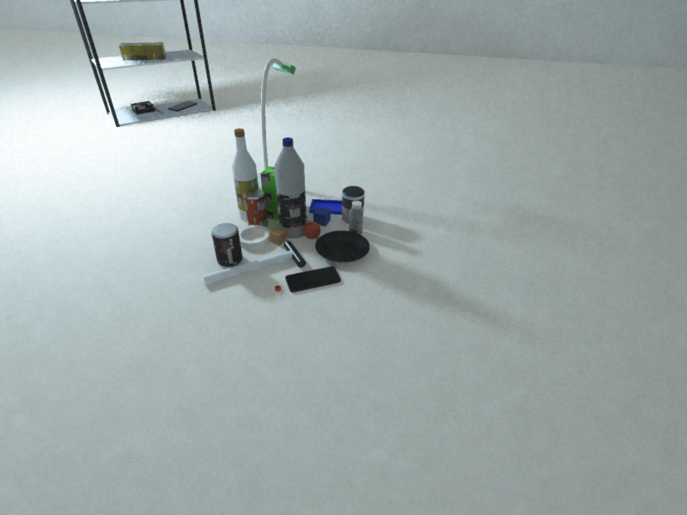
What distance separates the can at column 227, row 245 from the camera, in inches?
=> About 44.7 inches.
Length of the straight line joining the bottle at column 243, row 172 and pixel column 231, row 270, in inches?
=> About 13.1 inches.
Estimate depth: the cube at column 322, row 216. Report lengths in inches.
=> About 53.1 inches.
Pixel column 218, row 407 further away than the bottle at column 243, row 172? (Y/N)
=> N.
